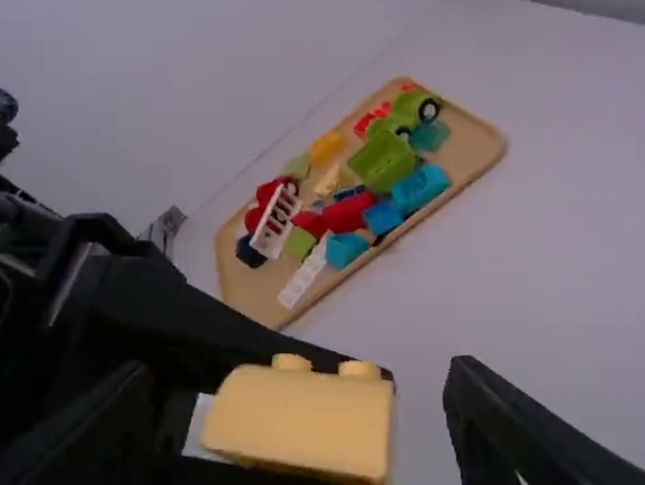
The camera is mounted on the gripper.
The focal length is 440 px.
Reading the picture like a line of English text, which of the blue block at pixel (421, 188) or the bright green block at pixel (299, 244) would you reach first?
Options: the blue block | the bright green block
=> the bright green block
In a left-right flipped copy of this picture, which side would the blue block at pixel (421, 188) be on relative to the bright green block at pixel (299, 244), left or right?
Options: left | right
=> left
